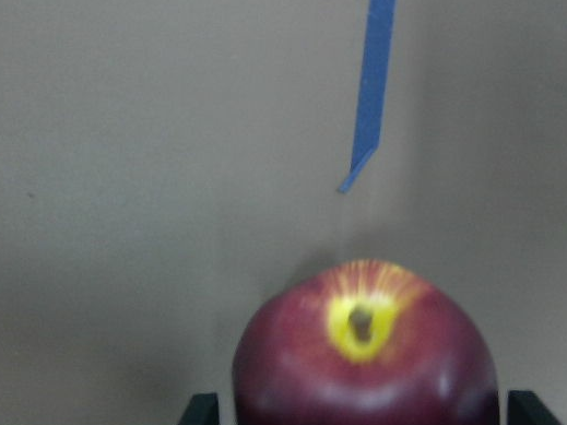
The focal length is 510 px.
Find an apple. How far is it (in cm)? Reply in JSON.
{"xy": [365, 384], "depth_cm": 14.0}
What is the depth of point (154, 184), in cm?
18.1
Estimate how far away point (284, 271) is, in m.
0.191
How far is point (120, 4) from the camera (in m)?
0.173
